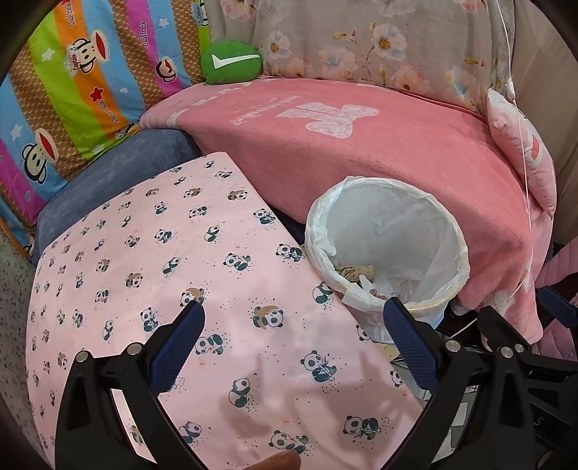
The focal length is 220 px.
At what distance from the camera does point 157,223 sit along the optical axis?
1.139 feet

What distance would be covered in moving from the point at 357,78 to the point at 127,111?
1098mm

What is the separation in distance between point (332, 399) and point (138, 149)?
0.934 metres

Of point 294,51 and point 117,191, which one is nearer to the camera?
point 117,191

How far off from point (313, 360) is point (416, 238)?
0.314 meters

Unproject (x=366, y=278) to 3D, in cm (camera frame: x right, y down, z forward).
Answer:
(15.2, 8.7, 45.0)

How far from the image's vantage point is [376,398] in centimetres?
16.8

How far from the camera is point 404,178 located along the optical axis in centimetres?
36.5

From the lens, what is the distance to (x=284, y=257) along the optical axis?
28.8cm

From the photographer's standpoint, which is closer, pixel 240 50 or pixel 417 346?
pixel 417 346

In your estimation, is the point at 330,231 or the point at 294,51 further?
the point at 294,51

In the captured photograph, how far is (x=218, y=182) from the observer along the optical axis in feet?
1.354

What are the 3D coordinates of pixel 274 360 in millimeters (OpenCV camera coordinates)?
(-20, 128, 204)

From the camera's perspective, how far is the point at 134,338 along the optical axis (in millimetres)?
212

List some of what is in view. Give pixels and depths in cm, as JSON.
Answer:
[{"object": "panda-print cloth", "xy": [151, 253], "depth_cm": 30.3}, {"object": "panda-print desk", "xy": [151, 274], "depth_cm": 27.7}]

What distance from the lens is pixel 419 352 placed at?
0.231ft

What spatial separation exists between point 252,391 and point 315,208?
0.825ft

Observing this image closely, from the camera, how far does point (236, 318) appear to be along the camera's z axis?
236mm
